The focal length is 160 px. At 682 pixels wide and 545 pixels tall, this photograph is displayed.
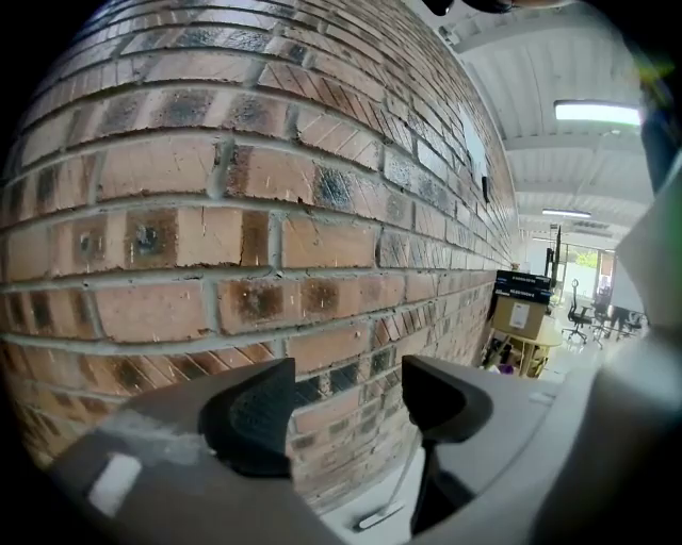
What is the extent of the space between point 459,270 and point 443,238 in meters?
0.143

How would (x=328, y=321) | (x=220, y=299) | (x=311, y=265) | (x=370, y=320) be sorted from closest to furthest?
(x=220, y=299) < (x=311, y=265) < (x=328, y=321) < (x=370, y=320)

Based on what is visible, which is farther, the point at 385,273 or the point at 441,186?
the point at 441,186

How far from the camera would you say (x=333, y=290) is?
17.0cm

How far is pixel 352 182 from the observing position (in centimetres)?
16.1

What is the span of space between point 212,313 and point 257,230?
78mm

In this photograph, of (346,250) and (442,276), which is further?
(442,276)

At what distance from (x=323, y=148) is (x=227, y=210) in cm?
10.9

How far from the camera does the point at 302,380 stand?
16.5cm

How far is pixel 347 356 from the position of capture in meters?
0.198

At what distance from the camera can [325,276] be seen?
0.163 meters

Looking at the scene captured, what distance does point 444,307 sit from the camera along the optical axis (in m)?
0.350

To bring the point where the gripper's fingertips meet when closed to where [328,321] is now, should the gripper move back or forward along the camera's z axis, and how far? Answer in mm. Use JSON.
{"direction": "forward", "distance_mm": 63}

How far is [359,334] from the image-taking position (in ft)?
0.666

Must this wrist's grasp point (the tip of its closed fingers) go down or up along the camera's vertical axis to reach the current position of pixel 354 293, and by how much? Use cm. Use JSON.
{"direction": "up", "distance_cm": 3.5}

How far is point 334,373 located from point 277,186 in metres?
0.217

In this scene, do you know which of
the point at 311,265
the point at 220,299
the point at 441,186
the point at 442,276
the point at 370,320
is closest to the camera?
the point at 220,299

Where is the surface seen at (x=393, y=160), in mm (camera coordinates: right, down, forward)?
(66, -163, 190)

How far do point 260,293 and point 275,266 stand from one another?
1.04 inches

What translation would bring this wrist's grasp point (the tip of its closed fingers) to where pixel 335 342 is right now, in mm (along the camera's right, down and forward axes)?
(-21, 23, 73)

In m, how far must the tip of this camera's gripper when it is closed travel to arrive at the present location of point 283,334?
0.078

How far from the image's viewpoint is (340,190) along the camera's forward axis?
0.155m

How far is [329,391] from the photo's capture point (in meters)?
0.191

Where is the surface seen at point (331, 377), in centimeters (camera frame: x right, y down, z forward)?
(-1.9, 12.9, 18.9)

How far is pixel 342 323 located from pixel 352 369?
80 millimetres

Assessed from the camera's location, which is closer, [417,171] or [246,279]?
[246,279]

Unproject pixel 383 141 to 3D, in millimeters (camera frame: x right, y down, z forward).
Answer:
(49, -182, 175)
